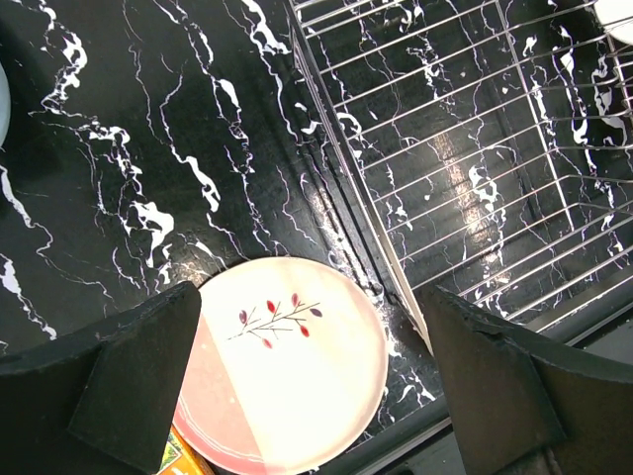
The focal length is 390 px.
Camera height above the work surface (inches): 14.0
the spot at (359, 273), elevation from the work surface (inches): 0.0
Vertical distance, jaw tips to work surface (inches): 8.3
